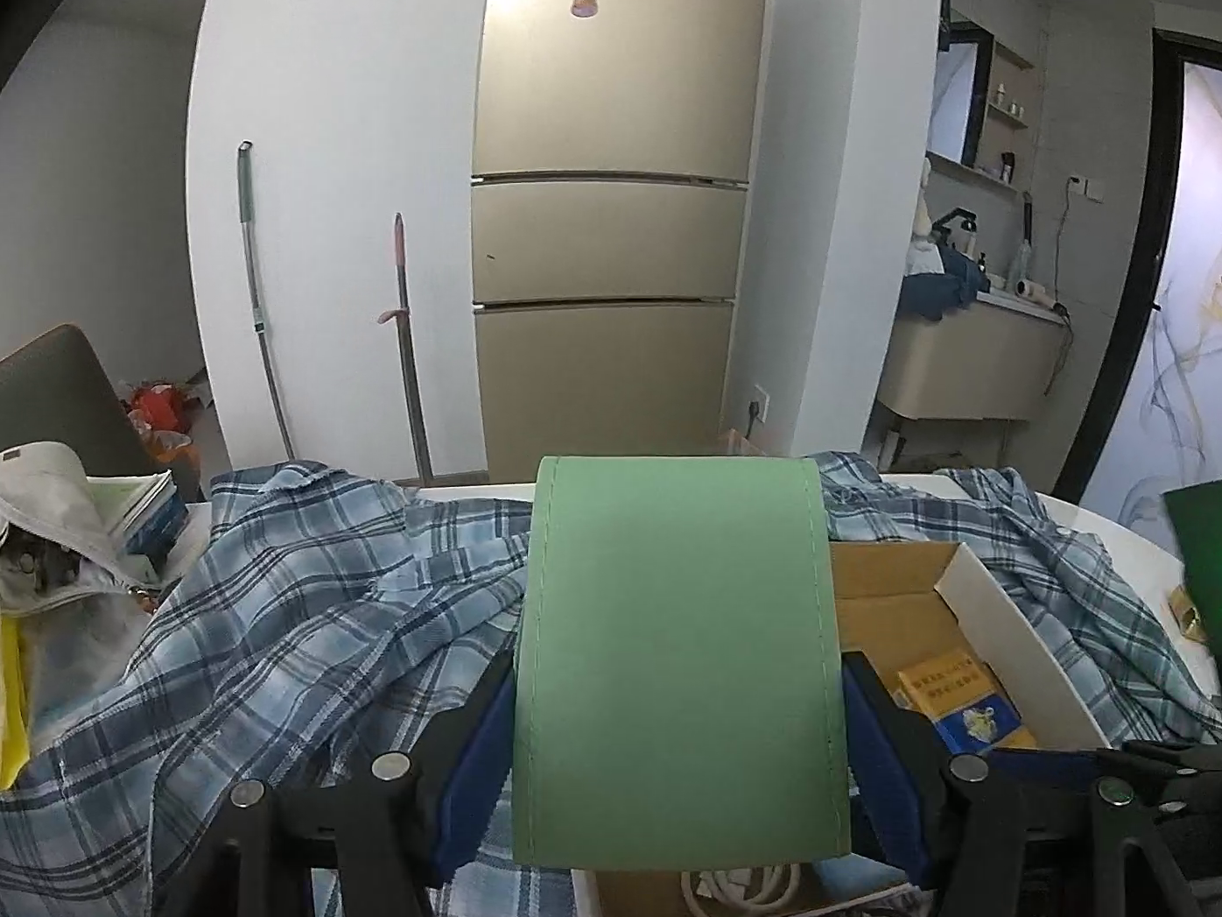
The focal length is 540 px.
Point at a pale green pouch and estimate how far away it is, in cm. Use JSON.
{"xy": [678, 660], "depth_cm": 11.1}
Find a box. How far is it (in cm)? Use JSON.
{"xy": [911, 601], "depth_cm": 31.7}
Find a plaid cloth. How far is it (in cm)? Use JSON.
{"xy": [342, 609], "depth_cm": 24.7}
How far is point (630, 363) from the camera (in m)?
1.067
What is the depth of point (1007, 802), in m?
0.061
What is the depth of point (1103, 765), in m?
0.136
